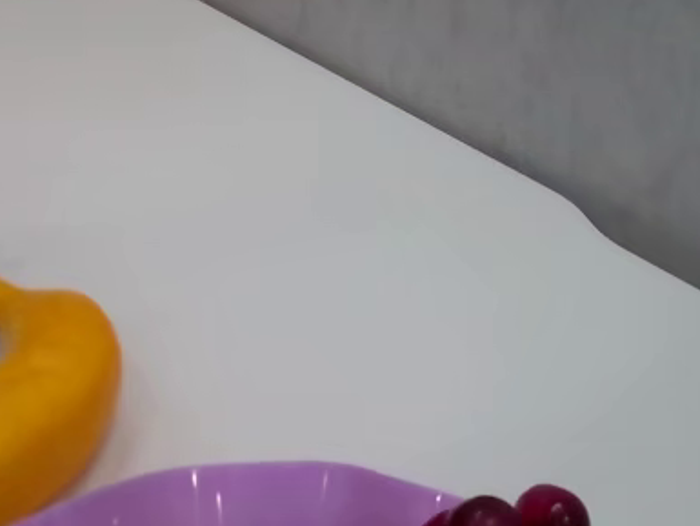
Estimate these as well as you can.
[request] Pixel column 320, row 313 to pixel column 184, row 414, how far? Measure in cm. Tell me briefly.
[reply] ~10.3 cm
[request] please estimate depth for pixel column 228, row 106
Measure in cm. Tell me briefly.
[reply] Looks like 68.3 cm.
[request] Depth reading at pixel column 82, row 115? Measure in cm. Tell me briefly.
[reply] Close to 61.6 cm.
[request] Find the distance between pixel column 155, row 281 and pixel column 628, row 8. Measure in cm. Tell me briefly.
[reply] About 31.3 cm, straight-line.
[request] Could you estimate how far pixel column 70, row 448 is from the camera? Measure in cm. Tell me briefly.
[reply] 33.2 cm, roughly.
[request] Looking at this photo, what's the depth of pixel column 320, row 313? Measure in cm. Tell me briefly.
[reply] 48.0 cm or so.
